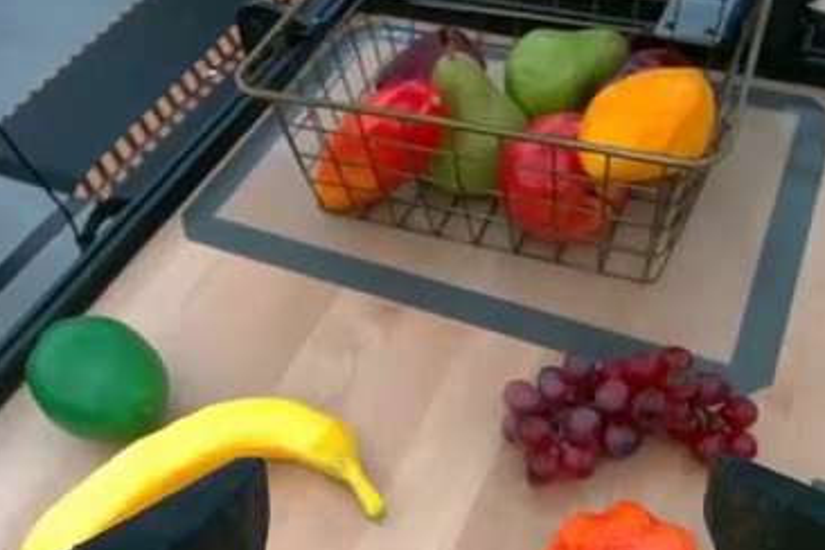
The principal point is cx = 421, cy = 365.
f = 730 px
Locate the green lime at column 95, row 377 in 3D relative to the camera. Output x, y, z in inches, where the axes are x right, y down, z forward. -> [-6.9, 0.3, 15.4]
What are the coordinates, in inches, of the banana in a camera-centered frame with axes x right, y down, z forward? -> [-3.7, 1.3, 15.5]
